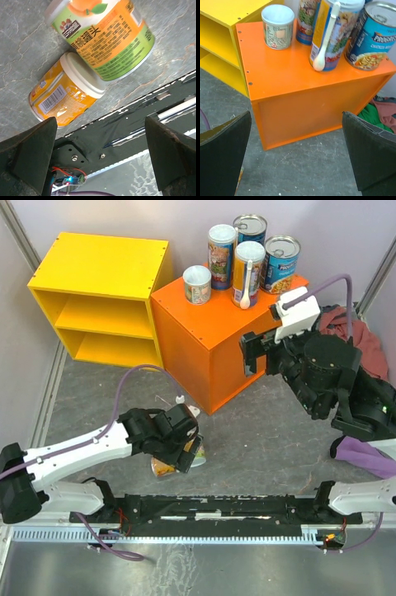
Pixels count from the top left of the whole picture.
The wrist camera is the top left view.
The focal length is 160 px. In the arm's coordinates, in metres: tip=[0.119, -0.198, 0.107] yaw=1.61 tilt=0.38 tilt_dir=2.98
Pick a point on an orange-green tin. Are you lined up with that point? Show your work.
Orange-green tin: pixel (106, 37)
Spot straight below the gripper: (97, 99)
Offset right in the image ≈ 0.009 m
Offset up in the image ≈ 0.069 m
Image right, in the arm's axes = (cos(yaw), sin(yaw)) = (cos(1.61), sin(1.61)) = (-0.039, 0.999)
Image up, in the arm's axes = (-sin(yaw), cos(yaw)) = (-0.999, -0.039)
Move = offset right × image right + offset up × image up = 0.009 × (-0.039, 0.999) + 0.069 × (-0.999, -0.039) = (-0.069, 0.006) m
Goal = tip + move = (0.119, -0.198) + (-0.069, 0.006) = (0.050, -0.192) m
Distance to move = √((-0.069)² + 0.006²) = 0.069 m
Lined up (within 0.02 m)? 0.069 ≥ 0.02, so no
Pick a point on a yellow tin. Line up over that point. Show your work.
Yellow tin: pixel (61, 98)
Spot straight below the gripper: (97, 99)
Offset right in the image ≈ -0.039 m
Offset up in the image ≈ 0.006 m
Image right, in the arm's axes = (cos(yaw), sin(yaw)) = (cos(1.61), sin(1.61)) = (-0.039, 0.999)
Image up, in the arm's axes = (-sin(yaw), cos(yaw)) = (-0.999, -0.039)
Move = offset right × image right + offset up × image up = -0.039 × (-0.039, 0.999) + 0.006 × (-0.999, -0.039) = (-0.004, -0.039) m
Goal = tip + move = (0.119, -0.198) + (-0.004, -0.039) = (0.115, -0.237) m
Distance to move = √((-0.004)² + (-0.039)²) = 0.039 m
Lined up already (within 0.02 m)? 0.039 ≥ 0.02, so no
